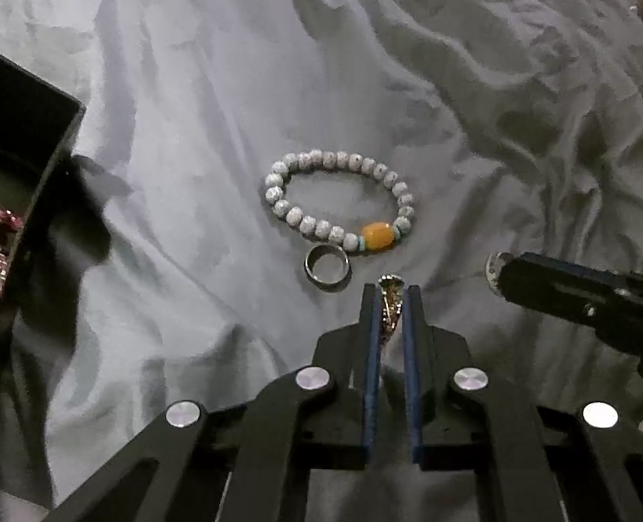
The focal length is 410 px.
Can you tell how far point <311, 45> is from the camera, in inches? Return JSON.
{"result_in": 9.9}
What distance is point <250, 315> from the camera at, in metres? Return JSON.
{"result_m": 0.167}
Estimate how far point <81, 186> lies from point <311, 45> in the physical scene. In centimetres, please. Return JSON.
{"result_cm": 17.6}
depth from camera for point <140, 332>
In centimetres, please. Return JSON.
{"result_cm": 13.6}
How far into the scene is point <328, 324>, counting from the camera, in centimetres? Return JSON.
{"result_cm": 17.8}
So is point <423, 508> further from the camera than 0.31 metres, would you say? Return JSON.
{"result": false}
